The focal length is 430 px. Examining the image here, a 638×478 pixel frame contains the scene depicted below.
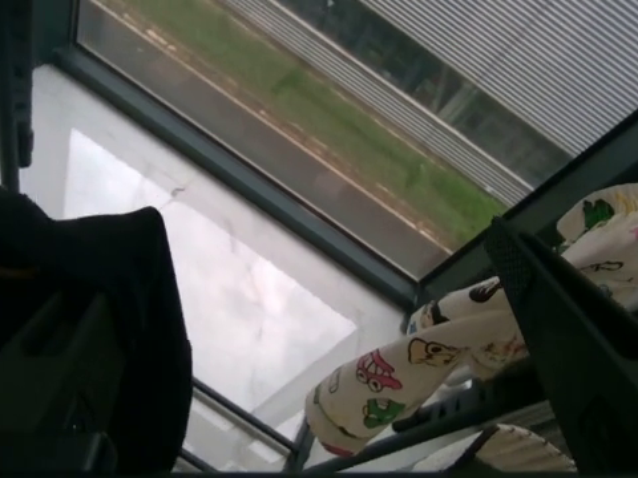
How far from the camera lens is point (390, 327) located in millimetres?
1584

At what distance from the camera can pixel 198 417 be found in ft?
3.446

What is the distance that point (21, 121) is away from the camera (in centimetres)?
57.9

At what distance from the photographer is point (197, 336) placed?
46.15 inches

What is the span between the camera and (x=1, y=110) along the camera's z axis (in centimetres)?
54.5
